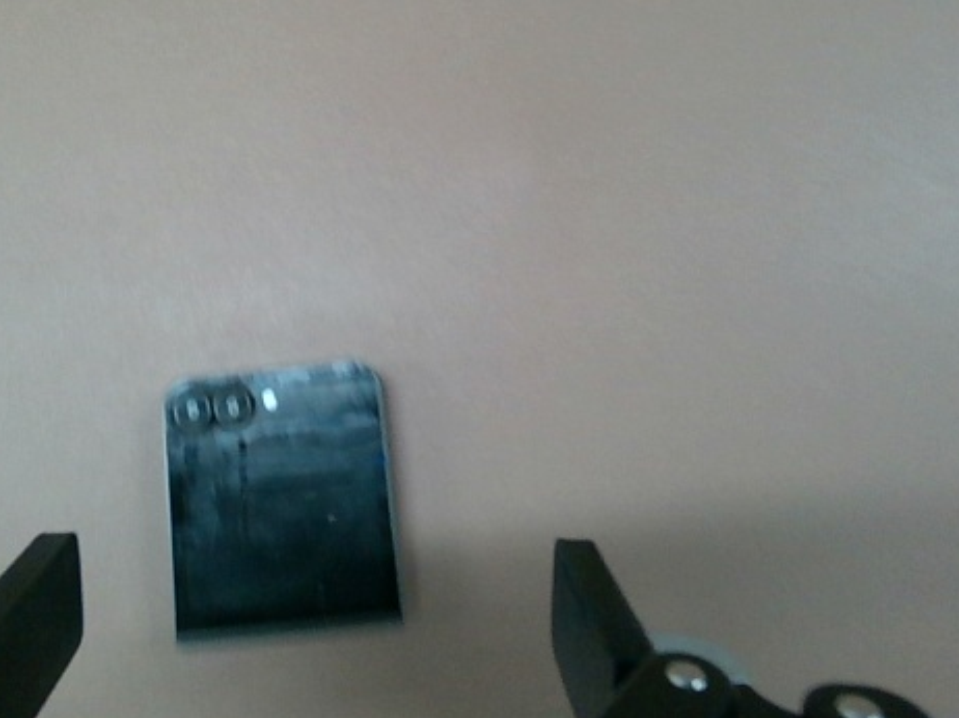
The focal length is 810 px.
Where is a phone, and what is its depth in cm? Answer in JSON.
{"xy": [281, 507], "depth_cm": 26.5}
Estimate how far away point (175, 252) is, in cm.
28.5
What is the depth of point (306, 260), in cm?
28.2
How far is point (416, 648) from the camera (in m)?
0.256
